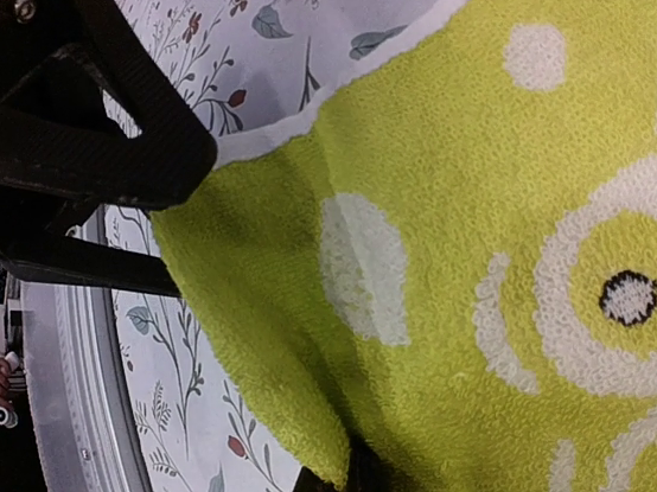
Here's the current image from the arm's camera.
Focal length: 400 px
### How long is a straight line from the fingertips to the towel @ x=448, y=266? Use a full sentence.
Right now, the towel @ x=448, y=266 is 0.06 metres from the gripper tips.

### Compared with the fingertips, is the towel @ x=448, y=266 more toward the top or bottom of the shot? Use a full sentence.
The towel @ x=448, y=266 is nearer the top of the shot than the fingertips.

